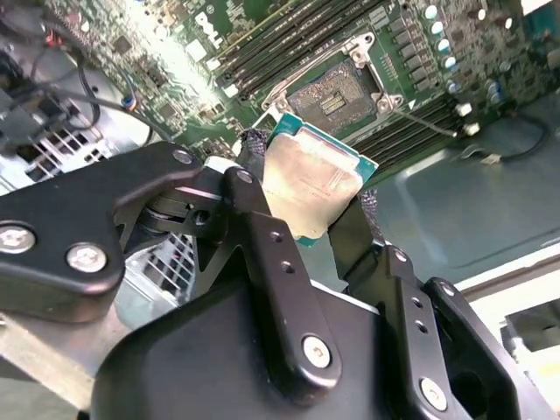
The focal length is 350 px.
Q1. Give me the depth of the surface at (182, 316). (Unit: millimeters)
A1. 63 millimeters.

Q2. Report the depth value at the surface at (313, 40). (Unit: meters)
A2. 0.263 meters.

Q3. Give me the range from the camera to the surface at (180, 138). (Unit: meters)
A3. 0.313 meters.

